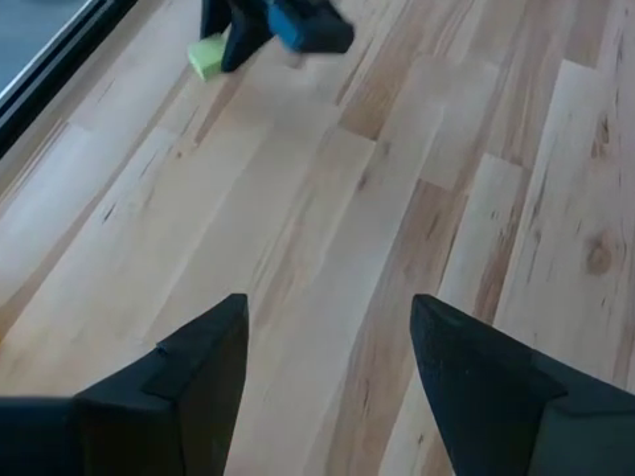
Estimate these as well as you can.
[request] In the wrist-mounted camera's picture, how far above or below the tool's aim does the light green block appear?
1. down: 8.4 centimeters
2. up: 8.4 centimeters
[reply] 2. up: 8.4 centimeters
[request] Need the left-right offset of the light green block wrt the fingertips.
1. right: 9.1 centimeters
2. left: 9.1 centimeters
[reply] 2. left: 9.1 centimeters
[request] What's the along-axis gap between the gripper tips and the light green block?
1. 30.3 centimeters
2. 19.3 centimeters
3. 7.8 centimeters
4. 12.2 centimeters
[reply] 1. 30.3 centimeters
